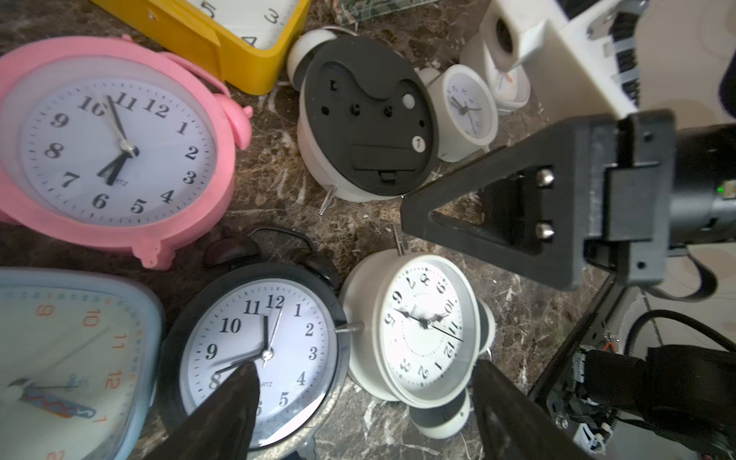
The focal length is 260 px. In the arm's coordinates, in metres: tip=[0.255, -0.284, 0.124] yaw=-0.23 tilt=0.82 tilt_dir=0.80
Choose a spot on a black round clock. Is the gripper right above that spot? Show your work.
Black round clock: at (258, 350)
Going straight down, the gripper lands at: (301, 337)
Gap right in the image ≈ -0.025 m
Gap up in the image ≈ -0.006 m
Image right, in the arm's axes = (cos(yaw), sin(yaw)) = (cos(-0.23), sin(-0.23)) = (0.974, -0.228)
Image up, in the arm's axes = (-sin(yaw), cos(yaw)) = (0.228, 0.974)
Move = gap right × image right + gap up × image up = -0.025 × (0.974, -0.228) + (-0.006) × (0.228, 0.974) = (-0.026, 0.000) m
Target = tip + move = (0.255, -0.284) + (-0.026, 0.000) = (0.229, -0.284) m
Length of the move = √((-0.026)² + 0.000²) = 0.026 m
Lined up (within 0.02 m)? 0.026 ≥ 0.02, so no
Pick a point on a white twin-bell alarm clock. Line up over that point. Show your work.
White twin-bell alarm clock: at (423, 331)
Going straight down, the gripper lands at: (301, 337)
Gap right in the image ≈ 0.085 m
Gap up in the image ≈ -0.001 m
Image right, in the arm's axes = (cos(yaw), sin(yaw)) = (cos(-0.23), sin(-0.23)) = (0.974, -0.228)
Image up, in the arm's axes = (-sin(yaw), cos(yaw)) = (0.228, 0.974)
Move = gap right × image right + gap up × image up = 0.085 × (0.974, -0.228) + (-0.001) × (0.228, 0.974) = (0.083, -0.020) m
Target = tip + move = (0.255, -0.284) + (0.083, -0.020) = (0.338, -0.304) m
Length of the move = √(0.083² + (-0.020)²) = 0.085 m
Lined up already (within 0.02 m)? 0.085 ≥ 0.02, so no
